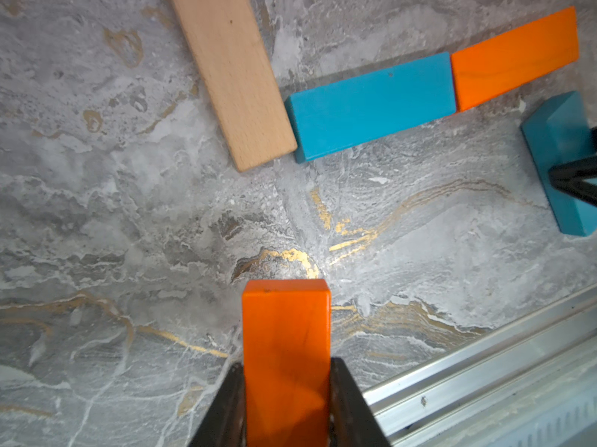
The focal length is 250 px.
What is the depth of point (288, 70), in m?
0.16
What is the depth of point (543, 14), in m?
0.19
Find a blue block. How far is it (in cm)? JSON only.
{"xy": [344, 114], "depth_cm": 14.9}
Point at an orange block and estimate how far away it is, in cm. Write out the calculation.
Pixel: (286, 307)
Endpoints: (244, 363), (330, 363)
Apparent size = 330 - 244 = 86 px
True size ≈ 2.9 cm
Distance = focal length × true size / apparent size = 250 × 2.9 / 86 = 8.4 cm
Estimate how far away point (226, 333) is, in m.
0.17
